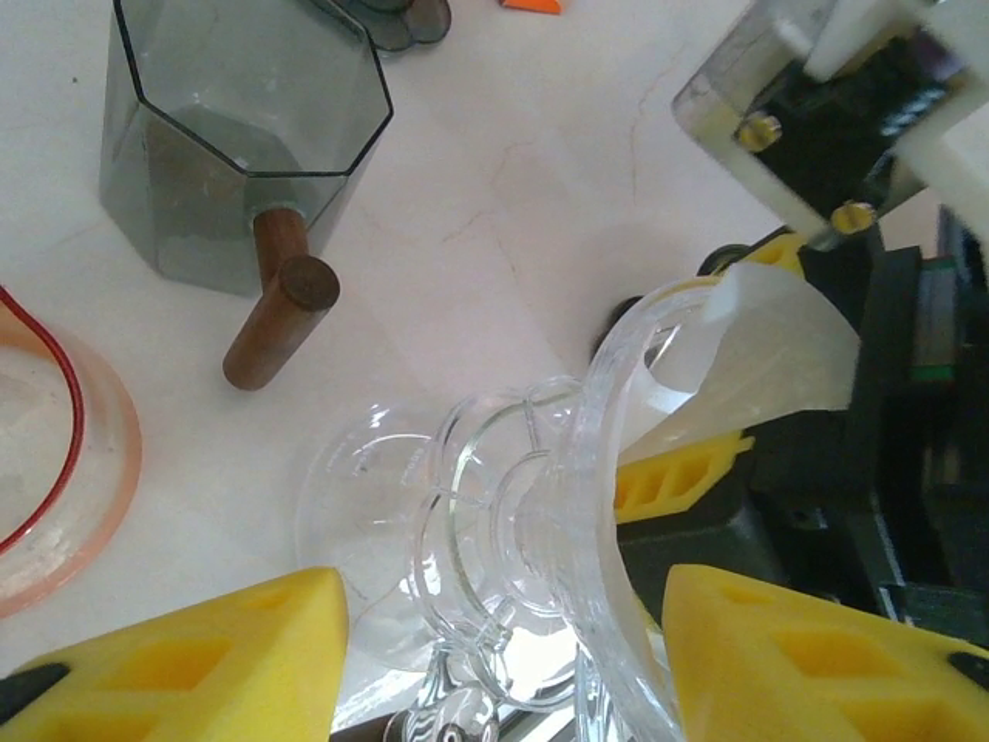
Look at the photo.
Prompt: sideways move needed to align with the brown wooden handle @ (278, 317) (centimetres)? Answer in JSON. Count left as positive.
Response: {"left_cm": 6.9}

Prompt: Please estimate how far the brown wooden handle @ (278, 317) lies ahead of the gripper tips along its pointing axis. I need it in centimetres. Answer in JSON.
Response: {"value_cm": 10.6}

